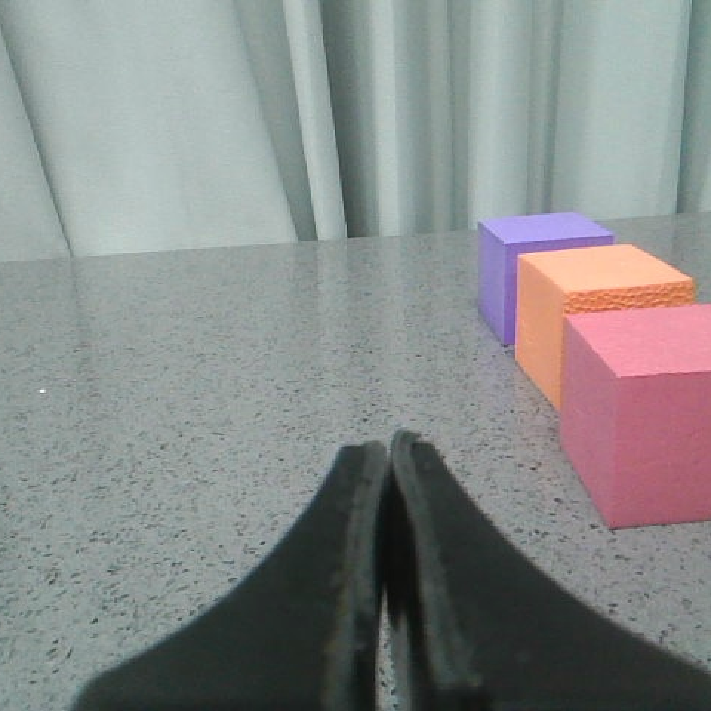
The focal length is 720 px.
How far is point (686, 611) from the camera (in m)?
0.218
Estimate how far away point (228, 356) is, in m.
0.418
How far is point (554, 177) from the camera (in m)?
0.699
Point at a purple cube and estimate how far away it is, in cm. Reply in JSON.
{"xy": [499, 279], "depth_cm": 40.9}
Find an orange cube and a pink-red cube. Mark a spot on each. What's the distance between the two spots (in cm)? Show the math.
Orange cube: at (594, 304), depth ~ 31.4 cm
Pink-red cube: at (679, 414), depth ~ 24.1 cm
Offset across the image ~ 3.9 cm
Depth offset = 31.4 - 24.1 = 7.3 cm
Straight-line distance = sqrt(offset across the image**2 + depth offset**2) = sqrt(3.9**2 + 7.3**2) = 8.3 cm
